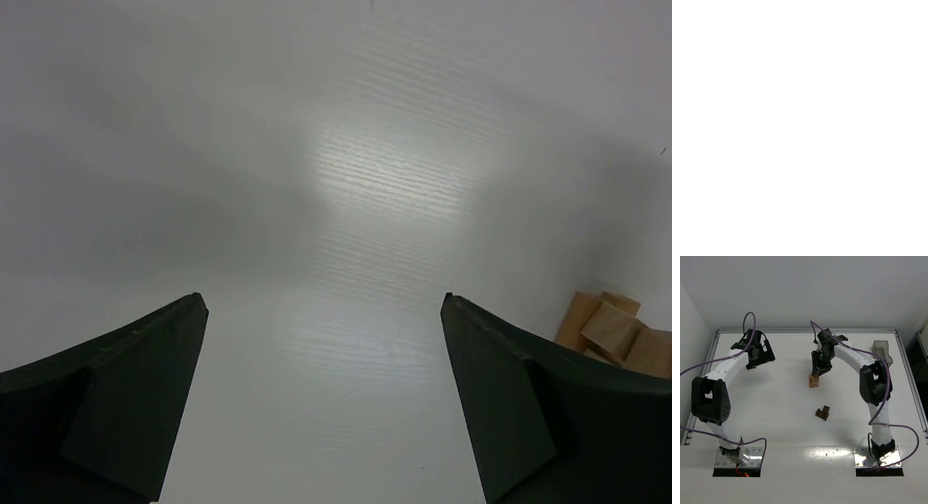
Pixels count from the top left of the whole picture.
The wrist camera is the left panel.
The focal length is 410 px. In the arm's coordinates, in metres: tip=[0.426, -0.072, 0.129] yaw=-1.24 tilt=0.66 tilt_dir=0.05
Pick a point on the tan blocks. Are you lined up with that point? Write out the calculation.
Tan blocks: at (614, 331)
Spot straight below the gripper: (289, 238)
Offset right in the image ≈ 0.226 m
Offset up in the image ≈ -0.072 m
Image right, in the arm's axes = (cos(yaw), sin(yaw)) = (cos(-1.24), sin(-1.24)) = (0.325, -0.946)
Image up, in the arm's axes = (-sin(yaw), cos(yaw)) = (0.946, 0.325)
Move = offset right × image right + offset up × image up = 0.226 × (0.325, -0.946) + (-0.072) × (0.946, 0.325) = (0.005, -0.237) m
Target = tip + move = (0.426, -0.072) + (0.005, -0.237) = (0.431, -0.309) m
Length of the move = √(0.005² + (-0.237)²) = 0.237 m
Lined up (within 0.02 m)? 0.237 ≥ 0.02, so no
